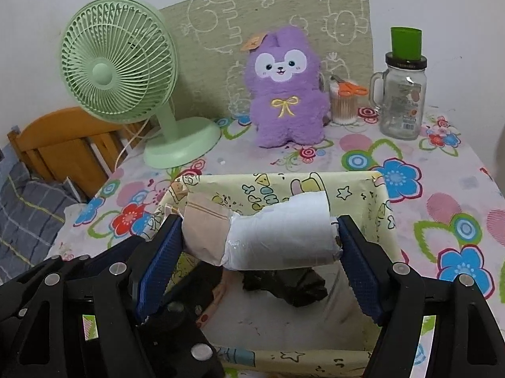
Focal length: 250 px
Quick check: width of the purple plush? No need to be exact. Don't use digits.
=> one hundred twenty millimetres
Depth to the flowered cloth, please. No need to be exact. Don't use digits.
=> two hundred eighteen millimetres
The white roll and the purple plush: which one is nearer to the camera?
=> the white roll
